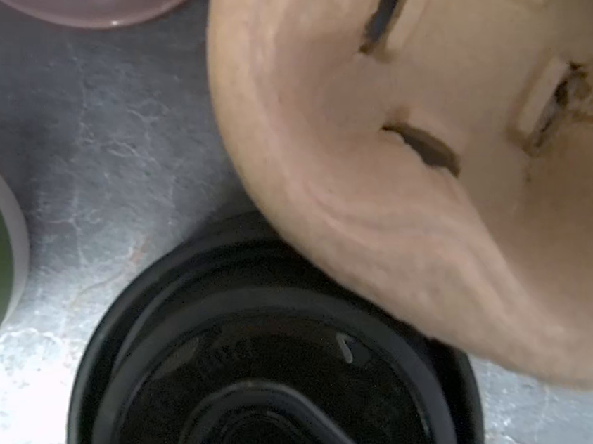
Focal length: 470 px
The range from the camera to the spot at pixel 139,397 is 8.8 centimetres.
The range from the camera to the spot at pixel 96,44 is 12.4 centimetres.
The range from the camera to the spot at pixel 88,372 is 9.7 centimetres.
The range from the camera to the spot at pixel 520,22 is 11.5 centimetres.
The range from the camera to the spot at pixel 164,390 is 8.9 centimetres.
